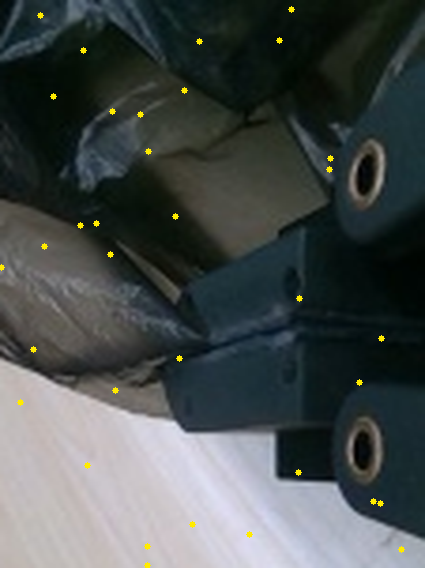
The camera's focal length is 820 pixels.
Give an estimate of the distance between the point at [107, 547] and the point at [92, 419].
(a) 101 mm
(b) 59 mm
(b) 59 mm
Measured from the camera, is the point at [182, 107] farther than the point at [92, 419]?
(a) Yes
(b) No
(b) No
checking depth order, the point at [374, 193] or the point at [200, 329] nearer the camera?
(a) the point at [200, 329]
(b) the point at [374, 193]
(b) the point at [374, 193]
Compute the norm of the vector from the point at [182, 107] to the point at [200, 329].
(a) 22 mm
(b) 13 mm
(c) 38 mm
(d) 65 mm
(c) 38 mm
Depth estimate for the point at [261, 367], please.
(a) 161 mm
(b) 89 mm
(b) 89 mm
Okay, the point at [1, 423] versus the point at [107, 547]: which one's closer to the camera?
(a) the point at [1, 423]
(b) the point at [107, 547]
(b) the point at [107, 547]
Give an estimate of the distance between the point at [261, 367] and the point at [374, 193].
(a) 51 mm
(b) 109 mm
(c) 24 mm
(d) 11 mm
(c) 24 mm
